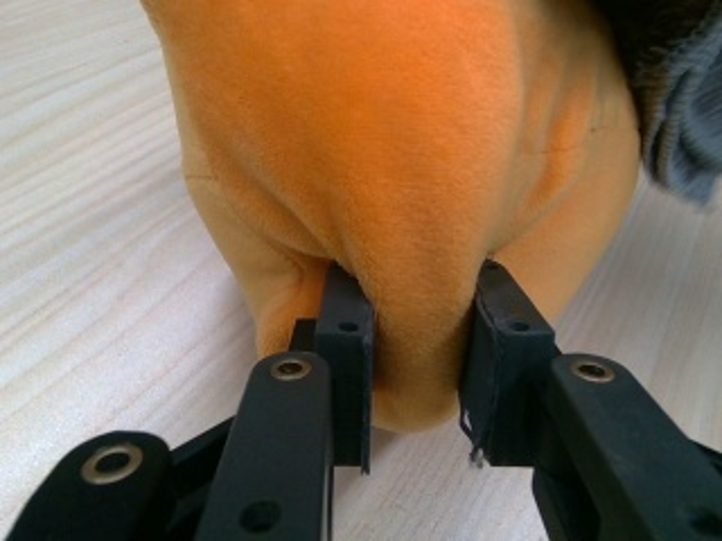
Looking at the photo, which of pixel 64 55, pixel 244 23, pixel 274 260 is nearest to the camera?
pixel 244 23

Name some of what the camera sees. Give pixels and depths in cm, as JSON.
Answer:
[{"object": "orange fabric", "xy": [389, 147], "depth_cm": 7.4}]

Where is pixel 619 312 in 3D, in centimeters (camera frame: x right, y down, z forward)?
(10.0, 1.6, 18.6)

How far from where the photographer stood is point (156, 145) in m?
0.201

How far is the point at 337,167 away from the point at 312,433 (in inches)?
1.59

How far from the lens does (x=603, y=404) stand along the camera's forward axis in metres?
0.061

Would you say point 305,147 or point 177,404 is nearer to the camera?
point 305,147

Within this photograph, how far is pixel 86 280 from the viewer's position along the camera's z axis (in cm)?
15.8

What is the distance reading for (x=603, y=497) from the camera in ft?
0.170

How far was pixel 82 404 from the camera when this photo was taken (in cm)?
13.4

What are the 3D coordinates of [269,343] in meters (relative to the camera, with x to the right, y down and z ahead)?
(-0.020, 0.016, 0.109)

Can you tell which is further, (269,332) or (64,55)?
(64,55)

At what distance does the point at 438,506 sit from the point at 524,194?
0.089 metres

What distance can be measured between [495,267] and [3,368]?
0.135 m

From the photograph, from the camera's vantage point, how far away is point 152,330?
0.151 meters

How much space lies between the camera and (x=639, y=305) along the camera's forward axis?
0.190 meters

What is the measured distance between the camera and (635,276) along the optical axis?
0.656ft

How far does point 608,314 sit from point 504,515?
9.1 centimetres
